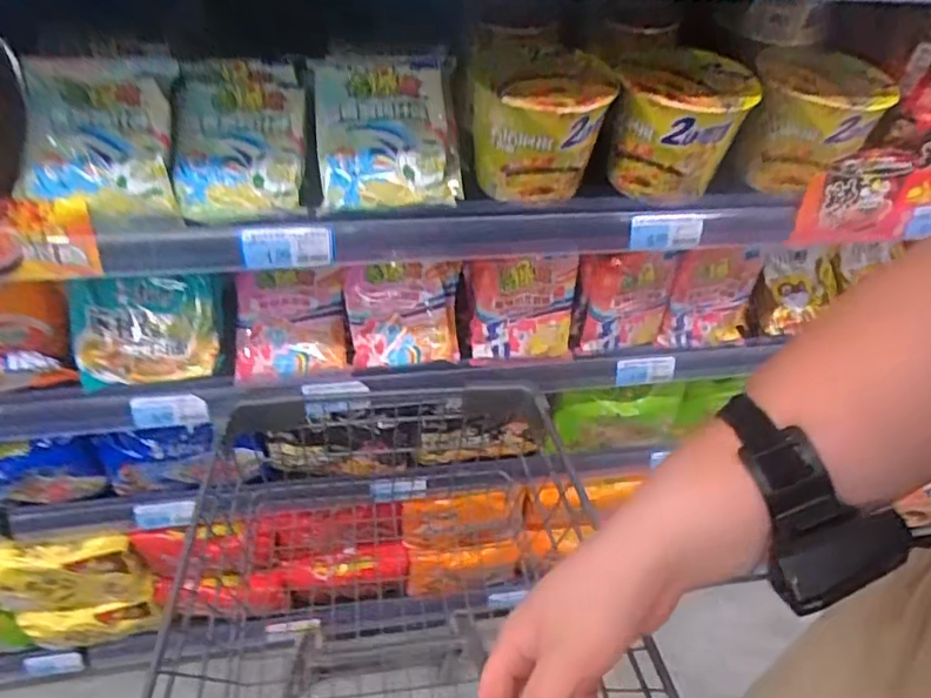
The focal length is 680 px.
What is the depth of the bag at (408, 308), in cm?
82.1
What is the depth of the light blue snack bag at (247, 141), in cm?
66.2
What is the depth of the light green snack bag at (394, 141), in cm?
64.7
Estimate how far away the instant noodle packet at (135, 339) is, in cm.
74.7
